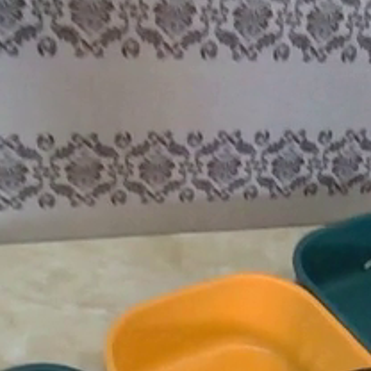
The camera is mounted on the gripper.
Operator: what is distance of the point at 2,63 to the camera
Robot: Depth: 51.3 centimetres.
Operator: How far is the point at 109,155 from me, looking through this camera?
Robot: The depth is 57.8 centimetres.
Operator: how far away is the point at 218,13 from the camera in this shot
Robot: Its depth is about 53.2 centimetres.
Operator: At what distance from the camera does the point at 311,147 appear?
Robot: About 62.6 centimetres.
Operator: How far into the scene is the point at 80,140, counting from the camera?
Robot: 56.3 centimetres from the camera.
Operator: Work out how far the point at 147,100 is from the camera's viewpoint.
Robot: Close to 55.9 centimetres.
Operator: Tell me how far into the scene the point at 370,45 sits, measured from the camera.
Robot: The camera is 58.0 centimetres from the point at 370,45.
